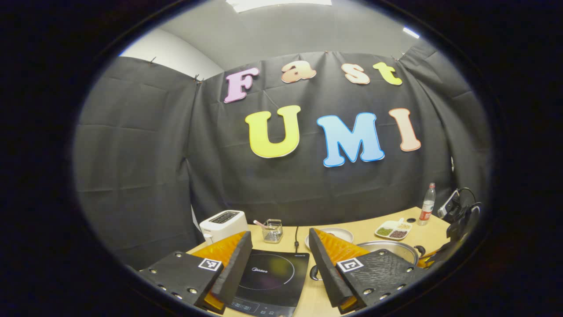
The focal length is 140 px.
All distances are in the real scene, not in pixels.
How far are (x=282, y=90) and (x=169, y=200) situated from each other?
1118 mm

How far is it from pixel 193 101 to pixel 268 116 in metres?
0.820

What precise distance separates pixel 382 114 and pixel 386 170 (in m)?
0.399

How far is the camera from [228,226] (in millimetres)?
483

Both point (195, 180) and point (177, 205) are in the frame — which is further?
point (195, 180)

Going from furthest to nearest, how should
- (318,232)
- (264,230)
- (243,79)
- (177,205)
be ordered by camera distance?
(243,79), (177,205), (264,230), (318,232)

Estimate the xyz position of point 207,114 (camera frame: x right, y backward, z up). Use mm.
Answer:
(-592, -966, 425)

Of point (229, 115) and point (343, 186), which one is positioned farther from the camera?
point (229, 115)

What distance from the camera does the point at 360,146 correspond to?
2.300 feet

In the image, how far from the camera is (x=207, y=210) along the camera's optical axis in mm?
870

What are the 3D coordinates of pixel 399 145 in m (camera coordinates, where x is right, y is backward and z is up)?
(0.723, -0.627, 0.106)

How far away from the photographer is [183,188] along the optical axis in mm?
783

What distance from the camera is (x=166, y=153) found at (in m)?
0.715

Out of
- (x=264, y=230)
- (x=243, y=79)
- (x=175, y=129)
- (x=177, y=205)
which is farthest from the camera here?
(x=243, y=79)

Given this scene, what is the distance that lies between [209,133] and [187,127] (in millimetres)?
243

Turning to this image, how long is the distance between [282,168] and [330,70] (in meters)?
0.884

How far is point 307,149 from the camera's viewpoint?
76.9 cm

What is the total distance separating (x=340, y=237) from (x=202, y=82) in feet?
5.883

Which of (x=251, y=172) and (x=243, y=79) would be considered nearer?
(x=251, y=172)

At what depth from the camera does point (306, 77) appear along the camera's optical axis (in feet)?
2.723

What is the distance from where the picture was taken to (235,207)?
2.738 ft

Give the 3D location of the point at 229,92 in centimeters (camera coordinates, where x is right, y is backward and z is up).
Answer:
(-41.4, -95.4, 62.1)

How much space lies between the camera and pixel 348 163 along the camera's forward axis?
0.705m
